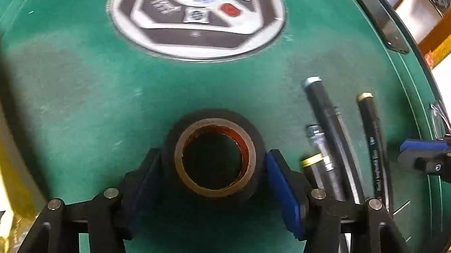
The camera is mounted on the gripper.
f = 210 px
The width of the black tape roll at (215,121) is 6 centimetres.
